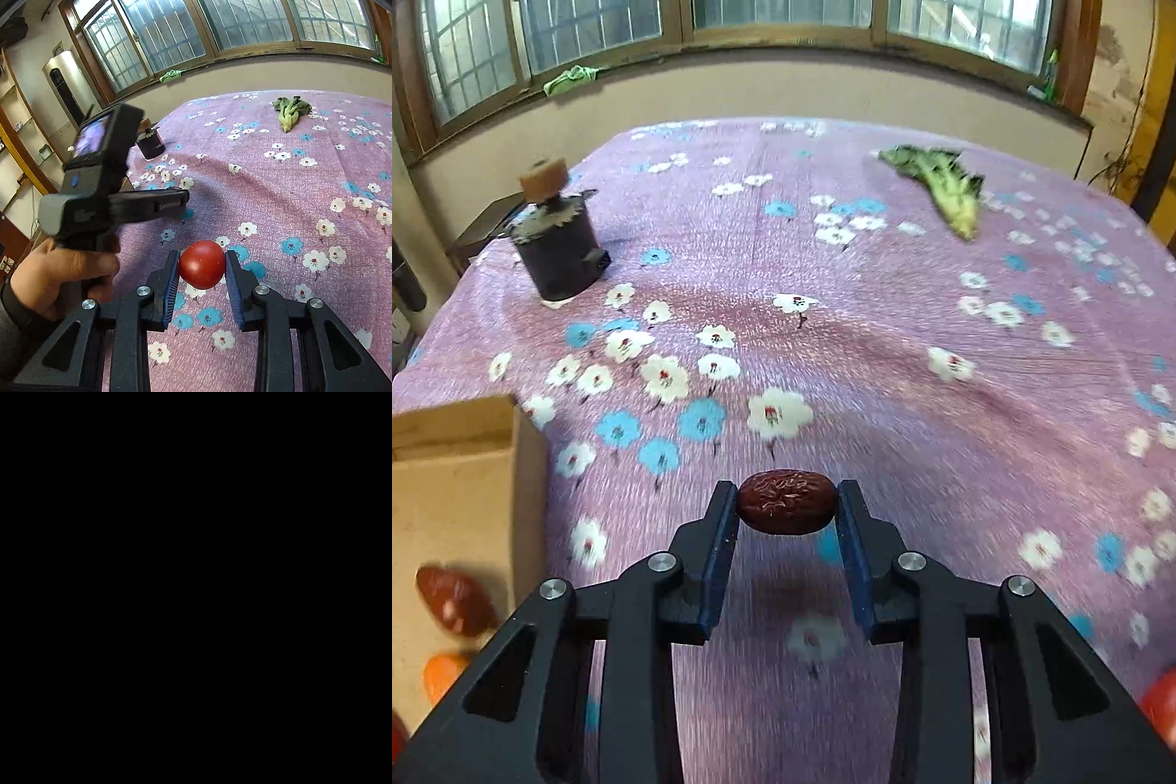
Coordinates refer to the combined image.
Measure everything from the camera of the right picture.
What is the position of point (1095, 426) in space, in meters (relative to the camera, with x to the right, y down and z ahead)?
(0.176, 0.019, 0.155)

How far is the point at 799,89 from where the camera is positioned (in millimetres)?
826

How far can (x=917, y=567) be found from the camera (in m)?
0.074

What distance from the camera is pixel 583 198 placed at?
19.7 centimetres

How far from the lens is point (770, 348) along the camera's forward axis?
18.2 cm

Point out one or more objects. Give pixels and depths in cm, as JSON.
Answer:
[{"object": "red date", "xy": [786, 503], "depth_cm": 11.0}]

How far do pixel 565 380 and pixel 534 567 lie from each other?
0.104 metres

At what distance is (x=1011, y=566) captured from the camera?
122mm

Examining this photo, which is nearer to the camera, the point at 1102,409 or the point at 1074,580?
the point at 1074,580

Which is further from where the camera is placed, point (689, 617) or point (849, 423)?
point (849, 423)

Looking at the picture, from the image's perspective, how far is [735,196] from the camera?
0.284 meters

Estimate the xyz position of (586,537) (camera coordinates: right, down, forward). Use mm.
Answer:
(-83, 61, 132)

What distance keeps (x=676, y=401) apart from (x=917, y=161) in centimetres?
32.8

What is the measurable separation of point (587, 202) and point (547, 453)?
0.278 m

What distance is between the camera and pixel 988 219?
0.280 metres

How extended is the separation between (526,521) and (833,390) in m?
0.142

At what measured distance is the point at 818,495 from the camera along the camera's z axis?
0.368 ft

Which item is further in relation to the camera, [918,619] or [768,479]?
[768,479]
